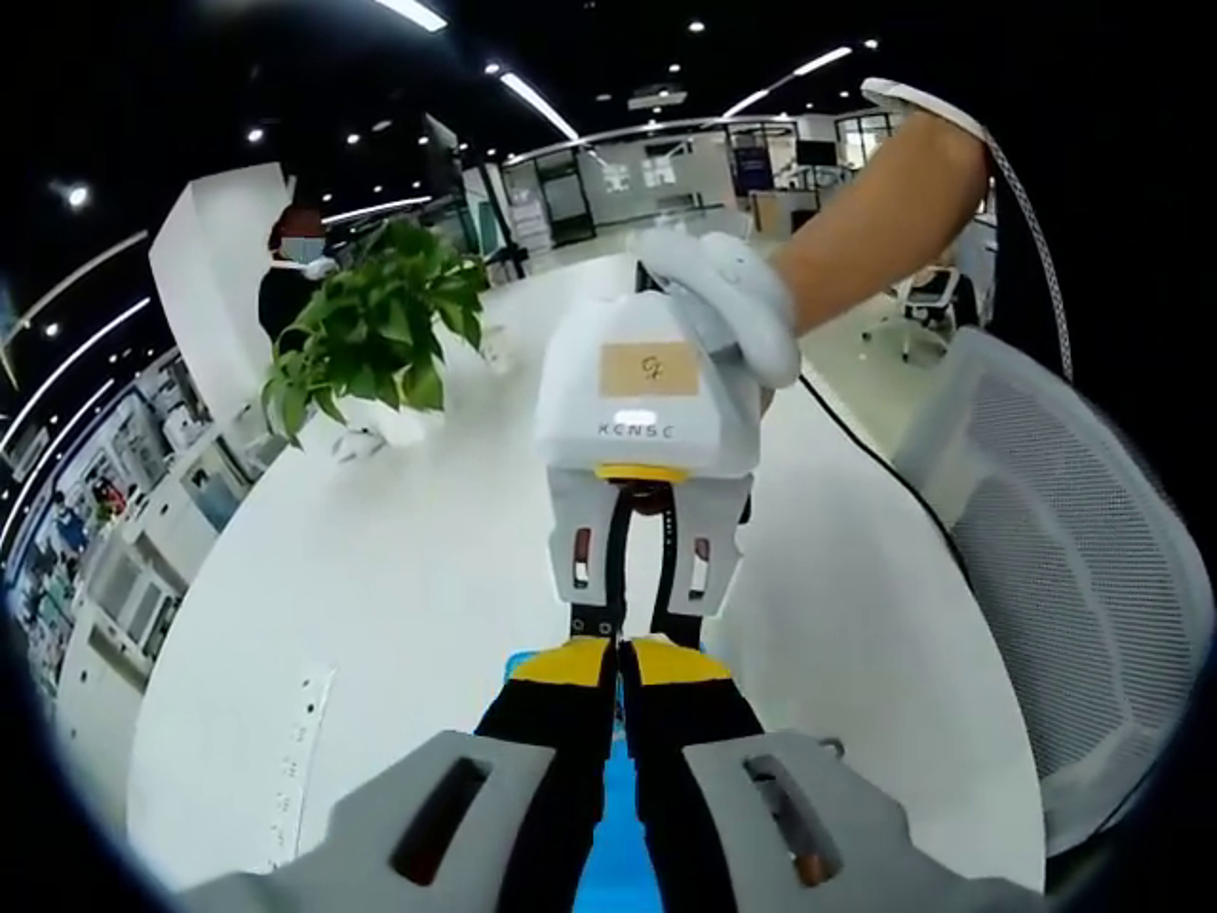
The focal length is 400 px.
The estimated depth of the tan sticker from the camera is 10.2 cm.
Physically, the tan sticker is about 2.5 cm in length.
